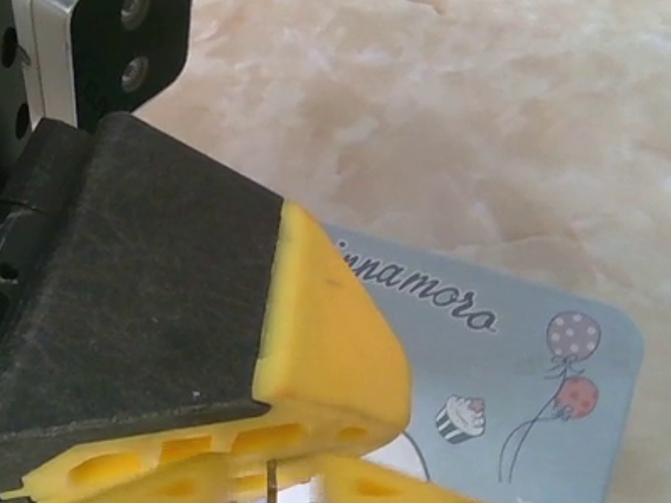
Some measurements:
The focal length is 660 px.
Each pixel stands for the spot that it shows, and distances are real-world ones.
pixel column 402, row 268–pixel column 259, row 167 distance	6 inches.
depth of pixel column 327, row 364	4 inches.
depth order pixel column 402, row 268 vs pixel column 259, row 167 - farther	Pixel column 259, row 167.
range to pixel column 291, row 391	3 inches.
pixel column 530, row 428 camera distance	8 inches.
